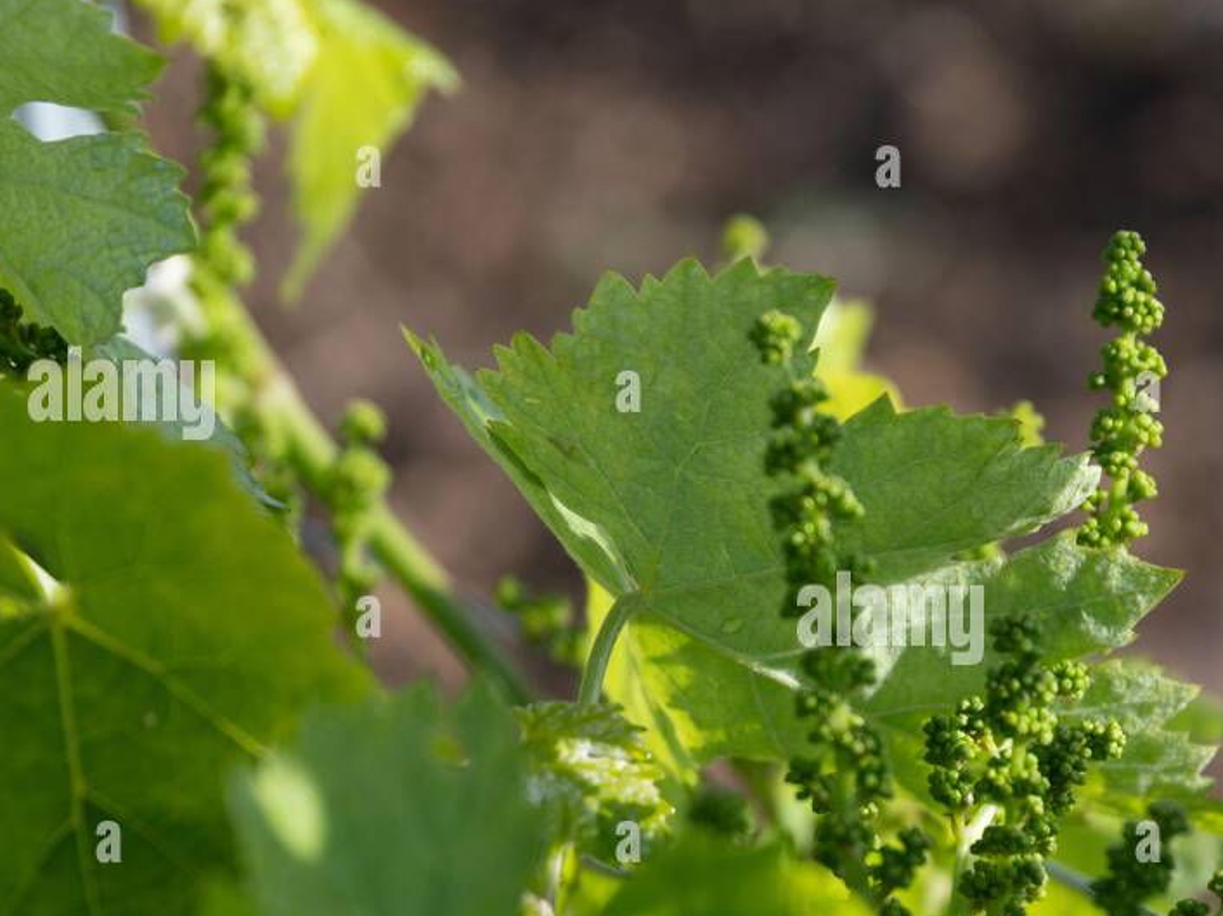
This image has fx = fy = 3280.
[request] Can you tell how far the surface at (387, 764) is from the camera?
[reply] About 35.1 cm.
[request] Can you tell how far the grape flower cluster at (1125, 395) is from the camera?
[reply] About 42.2 cm.
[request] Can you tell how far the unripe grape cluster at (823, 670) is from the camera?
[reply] About 40.6 cm.
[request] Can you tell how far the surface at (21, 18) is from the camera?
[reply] About 43.7 cm.
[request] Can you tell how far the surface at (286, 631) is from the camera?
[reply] About 39.3 cm.
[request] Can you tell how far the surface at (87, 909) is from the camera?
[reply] About 40.3 cm.
